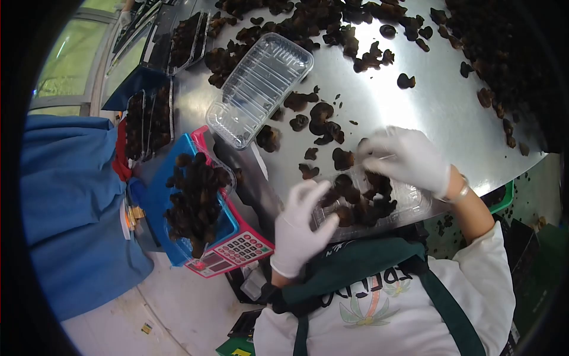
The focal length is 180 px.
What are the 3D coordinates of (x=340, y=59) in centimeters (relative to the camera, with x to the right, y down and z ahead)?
(9.0, -25.2, 31.0)

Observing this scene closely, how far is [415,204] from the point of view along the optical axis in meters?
0.314

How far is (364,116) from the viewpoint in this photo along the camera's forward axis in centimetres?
32.5

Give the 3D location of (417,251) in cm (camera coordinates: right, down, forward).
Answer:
(17.2, 10.1, 20.6)

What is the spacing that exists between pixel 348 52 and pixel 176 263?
2.159 feet

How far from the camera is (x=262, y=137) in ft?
1.202

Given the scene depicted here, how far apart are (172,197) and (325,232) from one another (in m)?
0.298

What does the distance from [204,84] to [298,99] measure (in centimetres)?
27.9

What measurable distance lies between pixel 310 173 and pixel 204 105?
33.0cm

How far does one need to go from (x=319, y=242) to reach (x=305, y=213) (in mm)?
52

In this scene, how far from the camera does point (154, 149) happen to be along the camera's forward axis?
1.476ft

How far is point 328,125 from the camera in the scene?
0.329m

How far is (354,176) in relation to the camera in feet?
1.109

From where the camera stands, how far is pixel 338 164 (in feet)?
1.112

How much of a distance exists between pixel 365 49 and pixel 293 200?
13.34 inches

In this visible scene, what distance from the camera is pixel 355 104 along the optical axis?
1.047 feet

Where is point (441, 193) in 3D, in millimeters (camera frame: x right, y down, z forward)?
(189, 16, 183)

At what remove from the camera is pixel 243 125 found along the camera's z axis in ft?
1.161
